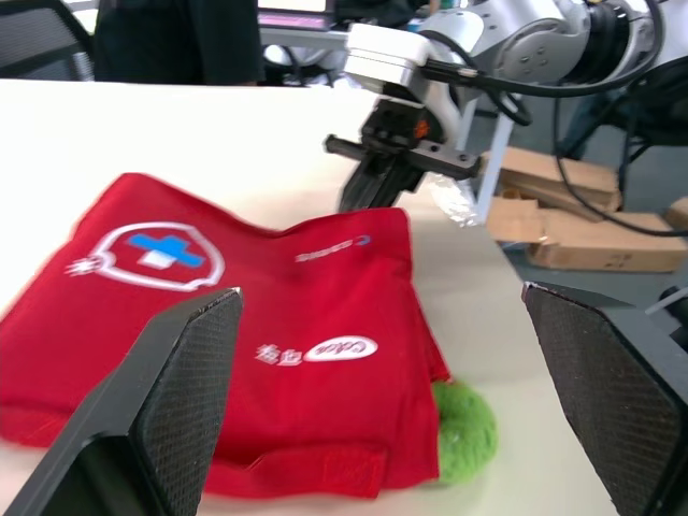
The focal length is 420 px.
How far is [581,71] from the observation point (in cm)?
30.1

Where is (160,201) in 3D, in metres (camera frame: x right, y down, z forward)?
(-0.105, -0.033, 0.238)

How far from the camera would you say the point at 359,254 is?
23.1cm

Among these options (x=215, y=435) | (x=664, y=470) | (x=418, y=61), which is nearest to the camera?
(x=664, y=470)

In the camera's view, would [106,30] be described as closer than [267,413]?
No

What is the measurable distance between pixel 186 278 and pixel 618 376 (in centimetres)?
17.7

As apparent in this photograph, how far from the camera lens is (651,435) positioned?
0.201ft

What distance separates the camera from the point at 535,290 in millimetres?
100

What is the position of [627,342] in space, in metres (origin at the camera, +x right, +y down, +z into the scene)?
(0.046, 0.013, 0.067)

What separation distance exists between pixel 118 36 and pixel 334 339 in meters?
0.895

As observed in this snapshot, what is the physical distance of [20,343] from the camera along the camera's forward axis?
16.0 centimetres

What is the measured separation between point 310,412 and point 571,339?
0.346 ft

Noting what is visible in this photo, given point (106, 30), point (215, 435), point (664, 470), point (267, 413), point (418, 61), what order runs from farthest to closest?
point (106, 30) > point (418, 61) > point (267, 413) > point (215, 435) > point (664, 470)

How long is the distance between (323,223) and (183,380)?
19.3 cm

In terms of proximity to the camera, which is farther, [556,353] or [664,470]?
[556,353]

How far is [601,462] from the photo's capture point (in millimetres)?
73

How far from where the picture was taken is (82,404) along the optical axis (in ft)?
0.197

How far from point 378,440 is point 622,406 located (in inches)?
4.12

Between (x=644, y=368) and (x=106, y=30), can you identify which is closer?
(x=644, y=368)

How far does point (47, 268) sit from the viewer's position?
185mm

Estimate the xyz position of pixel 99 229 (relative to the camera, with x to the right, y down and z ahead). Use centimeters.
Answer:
(-12.2, -1.5, 20.7)

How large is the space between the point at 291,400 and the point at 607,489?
0.375 feet

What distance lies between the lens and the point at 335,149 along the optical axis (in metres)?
0.293
